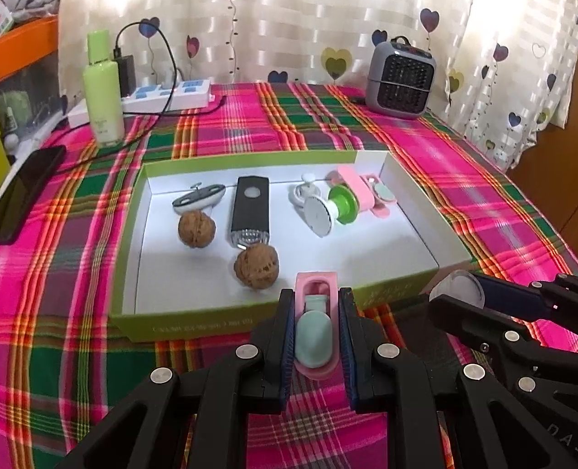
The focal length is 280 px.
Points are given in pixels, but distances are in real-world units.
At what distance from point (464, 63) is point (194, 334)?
0.81m

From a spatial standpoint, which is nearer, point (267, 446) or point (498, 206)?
point (267, 446)

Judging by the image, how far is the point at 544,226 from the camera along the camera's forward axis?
272mm

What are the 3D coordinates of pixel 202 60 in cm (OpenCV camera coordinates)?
(-17.8, -33.6, 45.6)

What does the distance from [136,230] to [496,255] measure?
1.079ft

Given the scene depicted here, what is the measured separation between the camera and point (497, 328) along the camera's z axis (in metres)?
0.09

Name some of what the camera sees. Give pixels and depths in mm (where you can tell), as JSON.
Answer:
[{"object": "black phone", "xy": [24, 201]}, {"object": "pale green bottle", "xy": [104, 98], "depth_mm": 256}, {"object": "white power strip", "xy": [174, 98], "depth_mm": 367}]

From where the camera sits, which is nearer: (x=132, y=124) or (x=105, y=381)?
(x=105, y=381)

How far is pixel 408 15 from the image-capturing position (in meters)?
0.46

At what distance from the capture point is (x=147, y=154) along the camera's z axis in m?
0.29

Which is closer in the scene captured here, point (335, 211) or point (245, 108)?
point (335, 211)

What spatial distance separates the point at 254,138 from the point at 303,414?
0.29 metres

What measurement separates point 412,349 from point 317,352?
99 mm

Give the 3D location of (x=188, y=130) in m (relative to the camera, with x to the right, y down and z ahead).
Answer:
(-0.131, -0.130, 0.326)

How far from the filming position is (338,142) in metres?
0.34

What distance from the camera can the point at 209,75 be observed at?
0.48 m

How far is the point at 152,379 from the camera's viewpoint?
0.216 ft

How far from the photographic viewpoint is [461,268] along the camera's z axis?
18.0 cm
